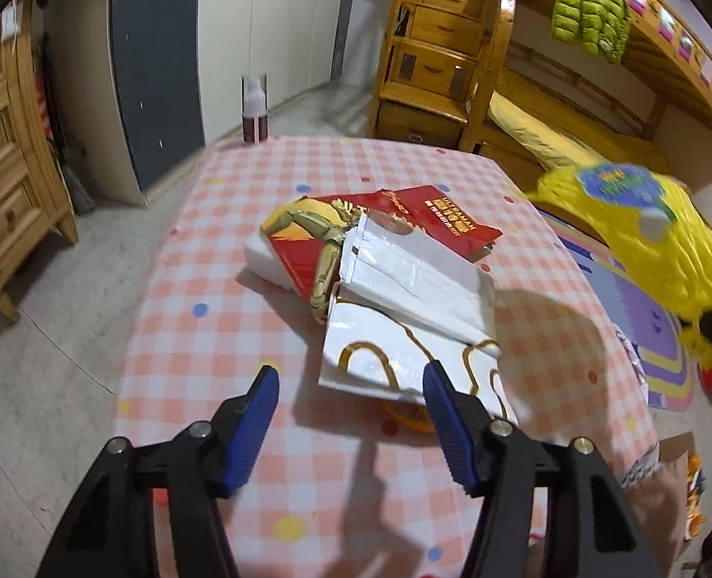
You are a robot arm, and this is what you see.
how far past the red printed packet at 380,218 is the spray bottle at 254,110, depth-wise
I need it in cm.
11.4 cm
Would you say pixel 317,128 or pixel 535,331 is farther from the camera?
Pixel 317,128
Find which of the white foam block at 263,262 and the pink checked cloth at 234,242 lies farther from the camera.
The pink checked cloth
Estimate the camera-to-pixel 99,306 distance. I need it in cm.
60.6 cm
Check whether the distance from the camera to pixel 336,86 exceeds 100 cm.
Yes
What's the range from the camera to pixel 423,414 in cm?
15.3 cm
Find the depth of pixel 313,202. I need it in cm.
19.4 cm
